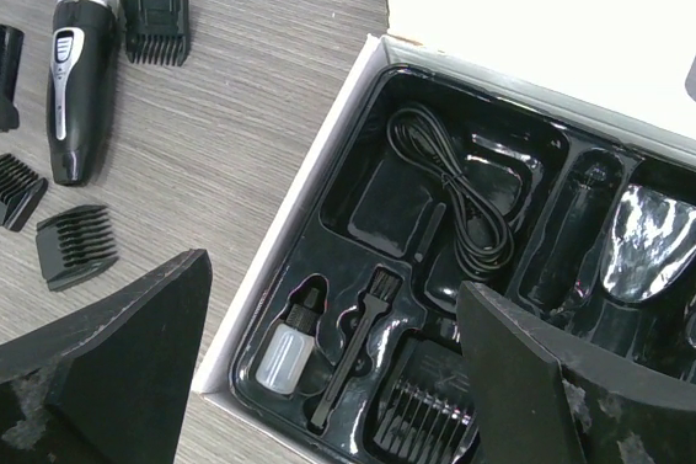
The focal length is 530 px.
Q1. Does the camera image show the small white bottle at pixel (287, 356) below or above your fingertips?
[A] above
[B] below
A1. [B] below

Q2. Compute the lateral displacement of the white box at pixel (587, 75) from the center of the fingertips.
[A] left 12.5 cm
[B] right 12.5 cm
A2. [B] right 12.5 cm

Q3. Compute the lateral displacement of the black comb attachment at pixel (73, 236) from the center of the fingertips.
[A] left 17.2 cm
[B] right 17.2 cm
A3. [A] left 17.2 cm

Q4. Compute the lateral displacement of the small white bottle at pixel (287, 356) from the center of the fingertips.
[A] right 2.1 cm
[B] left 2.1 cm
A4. [B] left 2.1 cm

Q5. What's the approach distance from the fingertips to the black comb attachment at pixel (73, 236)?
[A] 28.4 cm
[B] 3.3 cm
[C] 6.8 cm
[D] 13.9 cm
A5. [D] 13.9 cm

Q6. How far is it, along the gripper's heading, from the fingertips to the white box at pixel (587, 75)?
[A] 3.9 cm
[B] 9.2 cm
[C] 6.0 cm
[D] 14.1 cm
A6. [D] 14.1 cm

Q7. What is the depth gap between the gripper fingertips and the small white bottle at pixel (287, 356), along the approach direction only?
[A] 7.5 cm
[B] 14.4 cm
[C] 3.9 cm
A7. [C] 3.9 cm

